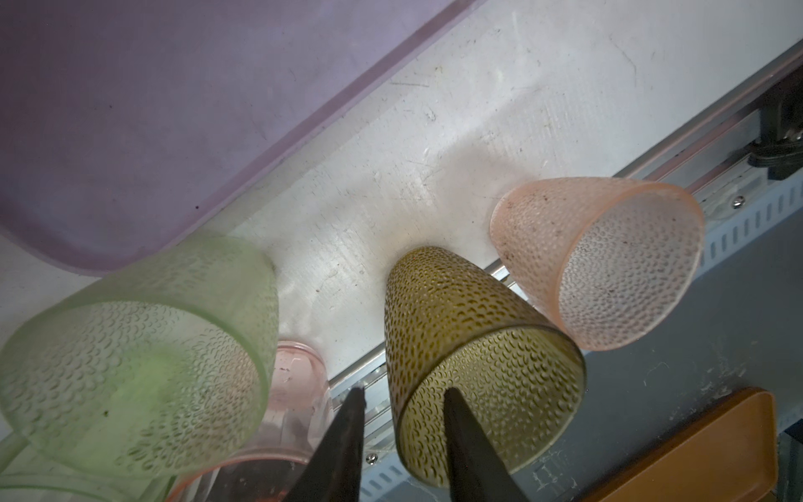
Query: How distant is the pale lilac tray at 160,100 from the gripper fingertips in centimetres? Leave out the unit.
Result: 15.7
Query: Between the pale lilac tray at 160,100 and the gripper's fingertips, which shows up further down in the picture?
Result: the gripper's fingertips
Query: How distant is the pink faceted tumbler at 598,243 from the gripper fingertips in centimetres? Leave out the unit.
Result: 14.8
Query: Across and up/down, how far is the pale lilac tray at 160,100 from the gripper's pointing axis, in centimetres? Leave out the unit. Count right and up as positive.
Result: (-10.6, 8.6)
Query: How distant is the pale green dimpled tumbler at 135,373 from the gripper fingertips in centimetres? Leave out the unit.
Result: 11.8
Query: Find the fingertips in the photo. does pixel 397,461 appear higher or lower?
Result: lower
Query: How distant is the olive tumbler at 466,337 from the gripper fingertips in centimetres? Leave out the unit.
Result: 3.2
